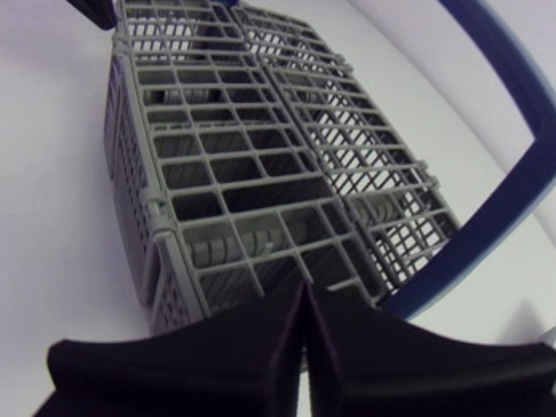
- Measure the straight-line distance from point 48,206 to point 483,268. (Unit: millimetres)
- About 423 mm
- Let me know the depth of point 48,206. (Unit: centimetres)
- About 21.9 cm
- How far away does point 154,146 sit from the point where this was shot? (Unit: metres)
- About 0.125 m
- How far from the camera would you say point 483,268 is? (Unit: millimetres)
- About 363 mm
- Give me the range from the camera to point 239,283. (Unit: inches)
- About 4.5 in
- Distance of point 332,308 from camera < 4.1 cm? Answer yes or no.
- No
